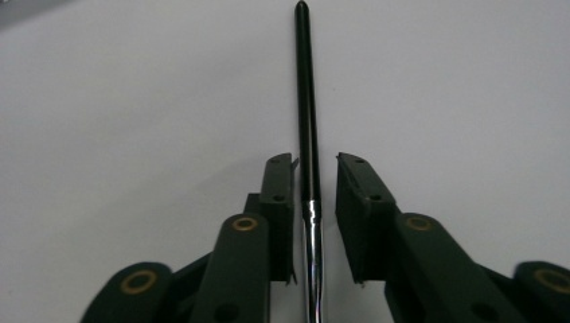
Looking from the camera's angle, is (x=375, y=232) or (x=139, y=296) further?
(x=375, y=232)

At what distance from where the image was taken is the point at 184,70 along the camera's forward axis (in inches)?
5.25

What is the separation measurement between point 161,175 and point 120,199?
1.8cm

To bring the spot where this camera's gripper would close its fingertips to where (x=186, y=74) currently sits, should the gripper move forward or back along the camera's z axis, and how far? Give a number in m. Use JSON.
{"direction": "forward", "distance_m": 0.019}

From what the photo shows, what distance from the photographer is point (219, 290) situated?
49 millimetres

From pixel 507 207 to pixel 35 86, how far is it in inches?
8.07

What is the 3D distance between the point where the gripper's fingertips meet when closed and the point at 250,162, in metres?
0.025

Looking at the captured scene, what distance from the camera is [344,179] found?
0.087 m

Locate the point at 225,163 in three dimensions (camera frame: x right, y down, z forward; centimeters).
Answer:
(-2.4, 0.1, 11.7)

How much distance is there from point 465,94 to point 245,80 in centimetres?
10.0

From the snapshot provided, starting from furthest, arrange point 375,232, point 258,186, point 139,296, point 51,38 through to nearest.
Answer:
point 51,38 → point 258,186 → point 375,232 → point 139,296

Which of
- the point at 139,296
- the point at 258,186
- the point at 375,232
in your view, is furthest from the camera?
the point at 258,186

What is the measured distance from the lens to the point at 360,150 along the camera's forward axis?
121 millimetres

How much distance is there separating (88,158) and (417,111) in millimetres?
140

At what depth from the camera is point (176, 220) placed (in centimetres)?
10.9

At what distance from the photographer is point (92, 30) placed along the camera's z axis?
0.463ft

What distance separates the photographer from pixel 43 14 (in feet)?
0.473

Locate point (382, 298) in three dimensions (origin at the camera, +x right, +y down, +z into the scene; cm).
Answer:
(3.3, 4.7, 10.0)

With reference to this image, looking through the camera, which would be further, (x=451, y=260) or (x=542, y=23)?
(x=542, y=23)

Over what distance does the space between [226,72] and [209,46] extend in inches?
0.69

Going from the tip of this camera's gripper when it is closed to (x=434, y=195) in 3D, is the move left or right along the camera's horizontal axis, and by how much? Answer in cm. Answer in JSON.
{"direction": "right", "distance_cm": 4.9}

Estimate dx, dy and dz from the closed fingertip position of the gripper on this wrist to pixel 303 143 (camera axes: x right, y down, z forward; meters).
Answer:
(-0.003, -0.015, 0.001)

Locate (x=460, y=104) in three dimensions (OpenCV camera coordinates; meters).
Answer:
(0.078, -0.026, 0.130)

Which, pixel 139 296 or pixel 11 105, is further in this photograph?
pixel 11 105

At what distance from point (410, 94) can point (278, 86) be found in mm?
59

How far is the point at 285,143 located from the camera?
0.121m

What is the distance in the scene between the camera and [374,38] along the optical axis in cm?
14.2
